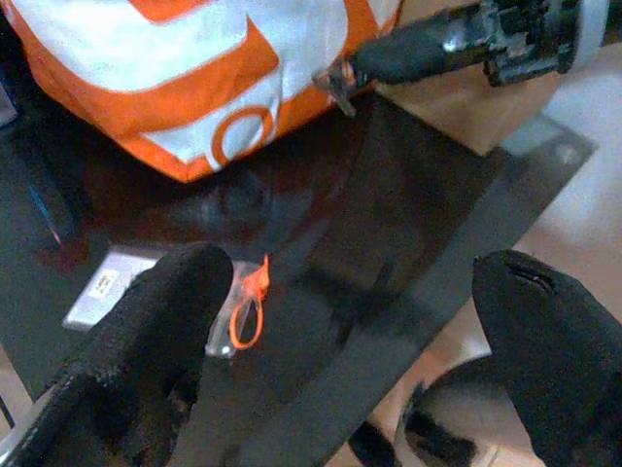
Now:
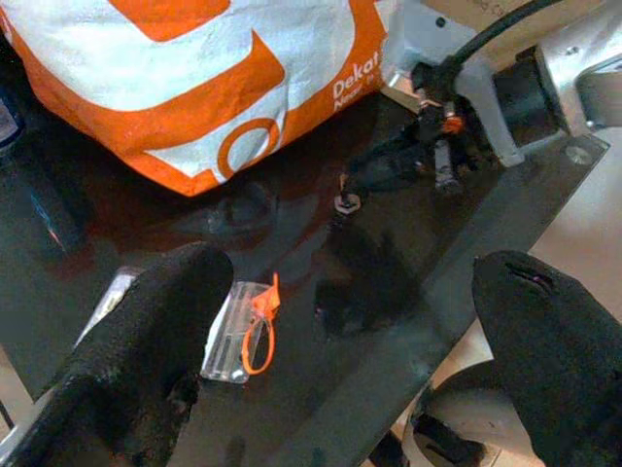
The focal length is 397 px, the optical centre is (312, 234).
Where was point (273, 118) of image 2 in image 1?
[267, 107]
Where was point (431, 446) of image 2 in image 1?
[423, 444]
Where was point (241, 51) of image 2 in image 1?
[236, 35]
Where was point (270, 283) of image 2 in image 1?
[260, 263]
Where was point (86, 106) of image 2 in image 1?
[83, 87]
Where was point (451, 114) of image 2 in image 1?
moved
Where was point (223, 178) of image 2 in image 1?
[217, 165]
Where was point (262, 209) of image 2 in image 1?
[255, 196]
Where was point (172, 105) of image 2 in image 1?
[167, 88]
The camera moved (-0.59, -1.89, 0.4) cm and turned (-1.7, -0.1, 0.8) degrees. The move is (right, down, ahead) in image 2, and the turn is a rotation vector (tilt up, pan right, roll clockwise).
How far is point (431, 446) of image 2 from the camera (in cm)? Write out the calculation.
In image 1: (423, 444)
Lens distortion: small
Corrected for the turn = (423, 444) rotated by (1.7, 0.1, -0.8) degrees = (425, 428)
Parallax in y = 428 − 446 = -18 px
Pixels from centre = 428 − 234 = 194 px
Depth = (focal length × move down − pixels from centre × move ahead) ÷ parallax = (397 × (-1.89) − 194 × 0.4) ÷ (-18) = (-750.33 − 77.6) ÷ (-18) = -827.93 ÷ (-18) = 46.0 cm
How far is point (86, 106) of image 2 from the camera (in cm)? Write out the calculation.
In image 1: (83, 87)
Lens distortion: small
Corrected for the turn = (83, 87) rotated by (1.7, 0.1, -0.8) degrees = (79, 77)
Parallax in y = 77 − 106 = -29 px
Pixels from centre = 77 − 234 = -157 px
Depth = (focal length × move down − pixels from centre × move ahead) ÷ parallax = (397 × (-1.89) − (-157) × 0.4) ÷ (-29) = (-750.33 − (-62.8)) ÷ (-29) = -687.53 ÷ (-29) = 23.7 cm
